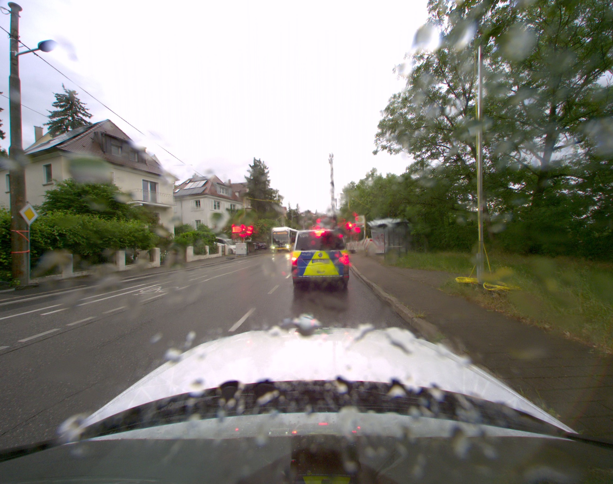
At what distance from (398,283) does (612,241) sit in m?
9.67

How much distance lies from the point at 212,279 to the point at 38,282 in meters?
6.09

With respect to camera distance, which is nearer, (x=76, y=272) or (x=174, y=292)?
(x=174, y=292)

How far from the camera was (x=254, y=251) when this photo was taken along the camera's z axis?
32.1 m

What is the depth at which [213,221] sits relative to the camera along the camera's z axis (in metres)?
35.5

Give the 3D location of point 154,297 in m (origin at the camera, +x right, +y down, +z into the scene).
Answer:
(-4.42, 1.58, 6.47)

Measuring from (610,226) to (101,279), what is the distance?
20.1 m

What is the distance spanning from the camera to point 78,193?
43.9ft

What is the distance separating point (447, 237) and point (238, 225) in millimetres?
22325

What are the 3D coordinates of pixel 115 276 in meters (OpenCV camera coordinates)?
(-8.50, 1.56, 9.98)

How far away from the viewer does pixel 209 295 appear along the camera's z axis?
267 inches

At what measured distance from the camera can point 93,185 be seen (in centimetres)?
1397

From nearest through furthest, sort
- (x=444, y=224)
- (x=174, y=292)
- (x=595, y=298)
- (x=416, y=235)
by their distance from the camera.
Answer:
(x=595, y=298) < (x=174, y=292) < (x=444, y=224) < (x=416, y=235)

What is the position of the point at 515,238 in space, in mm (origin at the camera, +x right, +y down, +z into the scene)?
(10713, -98, 11980)

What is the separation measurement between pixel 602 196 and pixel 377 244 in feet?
38.5

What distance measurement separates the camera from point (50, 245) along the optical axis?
29.4 ft

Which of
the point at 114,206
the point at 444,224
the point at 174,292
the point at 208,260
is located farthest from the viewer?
the point at 208,260

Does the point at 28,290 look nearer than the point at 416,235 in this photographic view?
Yes

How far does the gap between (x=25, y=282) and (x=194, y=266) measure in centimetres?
726

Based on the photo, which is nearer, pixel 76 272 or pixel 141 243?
pixel 76 272

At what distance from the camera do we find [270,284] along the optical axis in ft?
27.2

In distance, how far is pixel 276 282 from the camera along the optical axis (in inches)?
347

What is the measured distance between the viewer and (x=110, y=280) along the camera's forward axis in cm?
911
